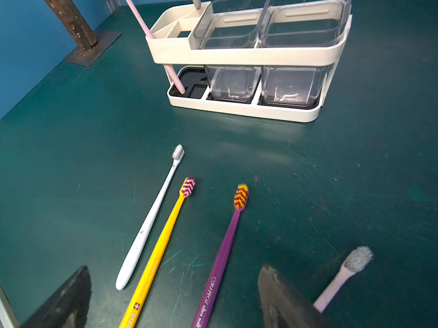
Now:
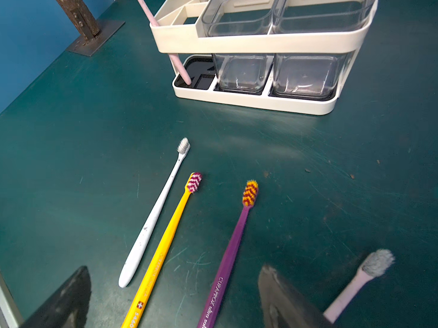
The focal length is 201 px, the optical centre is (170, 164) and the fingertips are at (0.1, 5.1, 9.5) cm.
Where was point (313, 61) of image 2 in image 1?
[298, 72]
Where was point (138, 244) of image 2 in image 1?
[134, 247]
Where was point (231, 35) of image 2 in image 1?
[222, 48]
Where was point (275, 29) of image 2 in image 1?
[261, 44]
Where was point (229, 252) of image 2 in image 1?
[222, 253]
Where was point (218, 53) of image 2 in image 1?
[210, 64]
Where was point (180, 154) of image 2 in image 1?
[175, 160]
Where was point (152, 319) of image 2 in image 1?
[148, 320]
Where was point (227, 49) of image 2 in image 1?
[218, 61]
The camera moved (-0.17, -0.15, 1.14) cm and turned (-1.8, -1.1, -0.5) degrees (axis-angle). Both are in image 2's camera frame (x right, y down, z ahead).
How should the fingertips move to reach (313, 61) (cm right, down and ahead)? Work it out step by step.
In image 1: (298, 72)
Lens distortion: small
With the camera's turn undone = (298, 72) rotated by (1.8, 1.1, 0.5) degrees = (306, 64)
Disparity in x = 306 - 313 = -7 px, too small to triangulate
Depth by eye ~ 22.8 cm
Right of the camera ~ 16.2 cm
Down from the camera ~ -10.9 cm
From the fingertips = (right, down, depth) - fingertips = (16.2, -10.9, 22.8) - (0.1, 5.1, 9.5) = (16.1, -16.0, 13.3) cm
Is that point where the fingertips would close? no
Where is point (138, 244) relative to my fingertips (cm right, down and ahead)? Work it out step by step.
In image 1: (134, 247)
Lens distortion: small
With the camera's turn undone = (134, 247) rotated by (1.8, 1.1, 0.5) degrees = (138, 239)
Disparity in y = 239 - 244 = -5 px, too small to triangulate
Depth by eye ~ 23.4 cm
Right of the camera ~ -3.8 cm
Down from the camera ~ 8.7 cm
From the fingertips = (right, down, depth) - fingertips = (-3.8, 8.7, 23.4) - (0.1, 5.1, 9.5) = (-3.9, 3.6, 13.9) cm
Is that point where the fingertips would close? no
